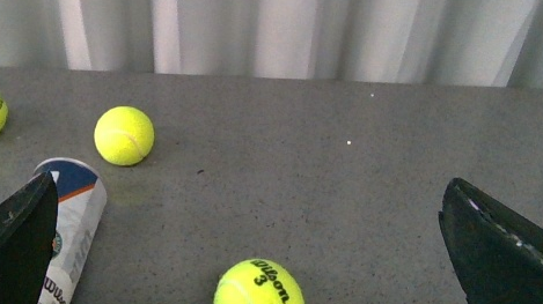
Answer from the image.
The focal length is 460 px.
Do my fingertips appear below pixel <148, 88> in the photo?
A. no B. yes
B
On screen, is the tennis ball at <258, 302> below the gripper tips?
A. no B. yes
B
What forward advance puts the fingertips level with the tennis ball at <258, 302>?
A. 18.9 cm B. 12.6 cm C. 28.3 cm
B
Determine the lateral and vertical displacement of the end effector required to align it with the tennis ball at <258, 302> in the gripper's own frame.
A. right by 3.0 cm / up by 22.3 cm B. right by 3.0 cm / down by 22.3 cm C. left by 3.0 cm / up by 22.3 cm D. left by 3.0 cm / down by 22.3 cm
B
